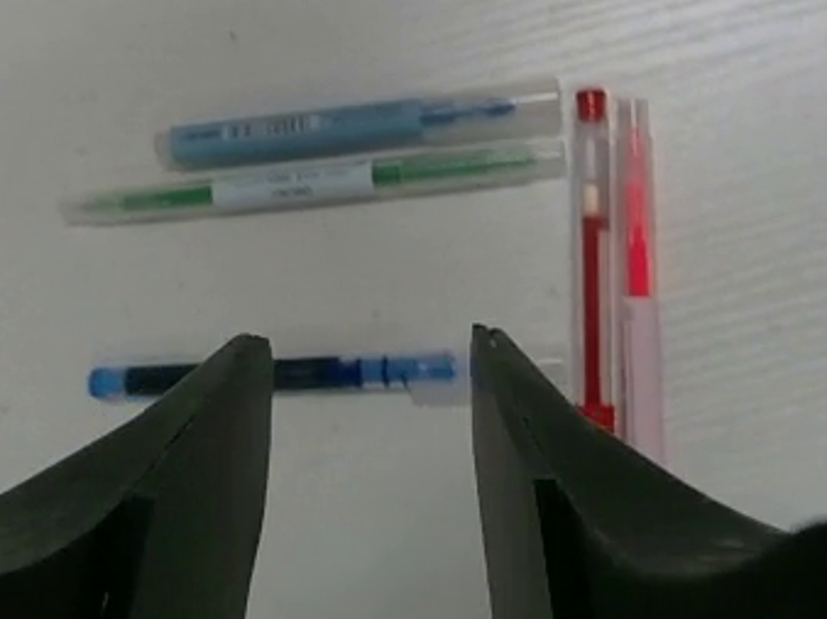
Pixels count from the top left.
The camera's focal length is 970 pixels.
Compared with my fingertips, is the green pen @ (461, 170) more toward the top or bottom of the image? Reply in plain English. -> The green pen @ (461, 170) is nearer the top of the image than the fingertips.
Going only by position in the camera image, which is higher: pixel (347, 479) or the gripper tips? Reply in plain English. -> The gripper tips are higher in the camera image.
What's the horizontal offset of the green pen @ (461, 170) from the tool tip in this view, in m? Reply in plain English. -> The left/right displacement of the green pen @ (461, 170) relative to the tool tip is 0.021 meters to the right.
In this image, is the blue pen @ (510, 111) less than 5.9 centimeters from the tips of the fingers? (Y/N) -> N.
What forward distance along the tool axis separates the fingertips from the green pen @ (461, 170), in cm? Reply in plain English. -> Along the gripper's pointing direction, the green pen @ (461, 170) lies ahead of the fingertips by 10.1 centimeters.
